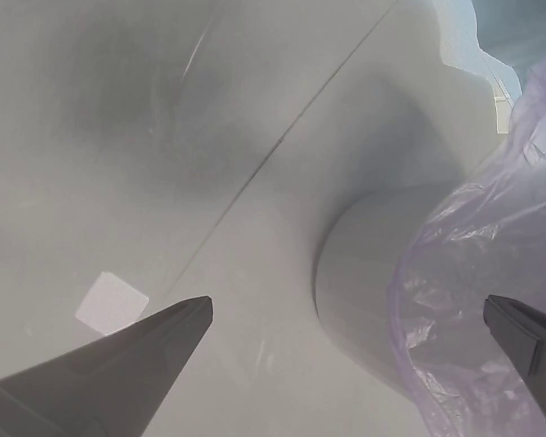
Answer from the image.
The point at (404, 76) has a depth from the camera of 31.3 centimetres.
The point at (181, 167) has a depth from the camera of 22.7 centimetres.
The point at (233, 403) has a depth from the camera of 24.1 centimetres.
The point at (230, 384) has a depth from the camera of 24.1 centimetres.
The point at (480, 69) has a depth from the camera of 38.7 centimetres.
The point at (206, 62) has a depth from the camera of 22.8 centimetres.
